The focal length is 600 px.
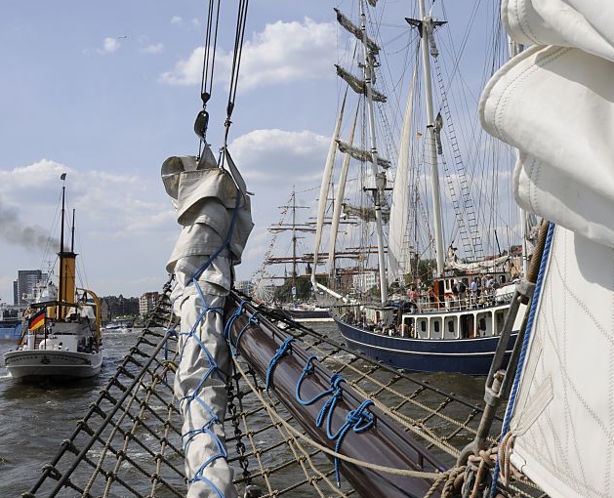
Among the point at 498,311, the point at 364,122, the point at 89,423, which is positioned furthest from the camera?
the point at 364,122

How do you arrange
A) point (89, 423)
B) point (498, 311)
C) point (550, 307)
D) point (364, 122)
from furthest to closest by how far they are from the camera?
point (364, 122), point (498, 311), point (89, 423), point (550, 307)

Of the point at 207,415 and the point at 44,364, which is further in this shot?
the point at 44,364

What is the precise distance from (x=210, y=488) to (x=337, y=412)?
78 cm

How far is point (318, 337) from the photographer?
3.83 m

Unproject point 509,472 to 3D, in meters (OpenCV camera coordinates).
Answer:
(0.45, 0.50, 1.34)

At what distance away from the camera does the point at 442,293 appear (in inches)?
831

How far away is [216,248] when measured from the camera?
11.8 feet

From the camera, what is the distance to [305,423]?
7.50 feet

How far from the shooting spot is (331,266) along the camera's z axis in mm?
34067

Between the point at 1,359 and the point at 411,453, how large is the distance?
33.1 m

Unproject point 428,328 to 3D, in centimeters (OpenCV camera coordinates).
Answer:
(391, 257, 1931)

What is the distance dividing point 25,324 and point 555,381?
22957 millimetres

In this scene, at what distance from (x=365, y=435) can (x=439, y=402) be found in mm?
11669

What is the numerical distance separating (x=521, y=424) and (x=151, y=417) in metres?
12.1

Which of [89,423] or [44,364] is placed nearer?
[89,423]

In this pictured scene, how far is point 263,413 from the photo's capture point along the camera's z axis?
41.3 ft

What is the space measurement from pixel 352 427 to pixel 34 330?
19360 mm

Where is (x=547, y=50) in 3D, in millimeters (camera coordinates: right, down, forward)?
(423, -350, 1053)

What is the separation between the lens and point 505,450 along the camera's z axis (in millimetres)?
1348

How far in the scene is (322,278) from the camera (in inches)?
3007

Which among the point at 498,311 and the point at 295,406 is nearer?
the point at 295,406

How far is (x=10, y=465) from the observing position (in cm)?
985
